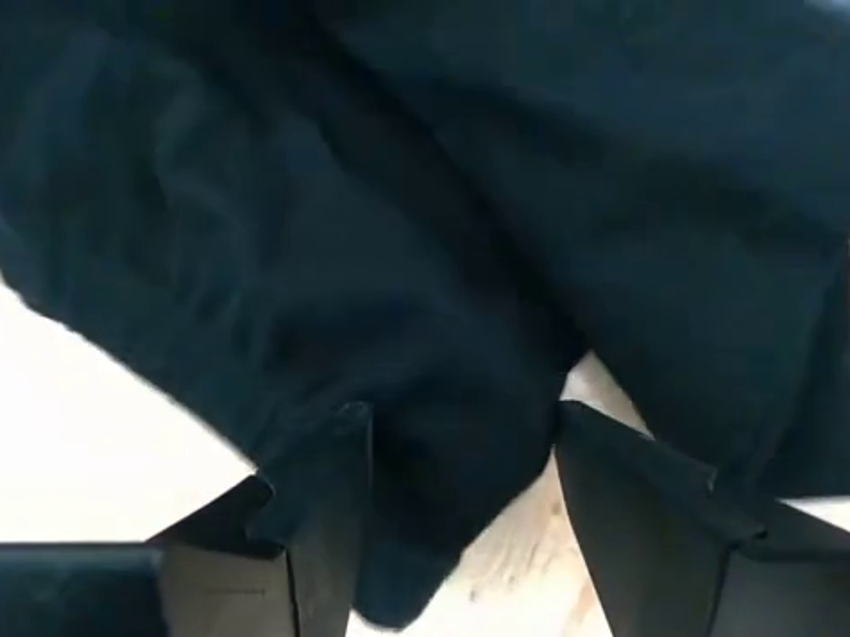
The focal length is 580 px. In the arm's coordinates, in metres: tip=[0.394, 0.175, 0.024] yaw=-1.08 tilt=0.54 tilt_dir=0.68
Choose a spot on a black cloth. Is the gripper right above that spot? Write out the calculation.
Black cloth: at (353, 203)
Spot straight below the gripper: (461, 424)
Gap right in the image ≈ -0.021 m
Gap up in the image ≈ 0.044 m
Image right, in the arm's axes = (cos(yaw), sin(yaw)) = (cos(-1.08), sin(-1.08)) = (0.471, -0.882)
Image up, in the arm's axes = (-sin(yaw), cos(yaw)) = (0.882, 0.471)
Move = gap right × image right + gap up × image up = -0.021 × (0.471, -0.882) + 0.044 × (0.882, 0.471) = (0.029, 0.039) m
Goal = tip + move = (0.394, 0.175) + (0.029, 0.039) = (0.423, 0.214) m
Length of the move = √(0.029² + 0.039²) = 0.049 m
Lined up (within 0.02 m)? 0.049 ≥ 0.02, so no
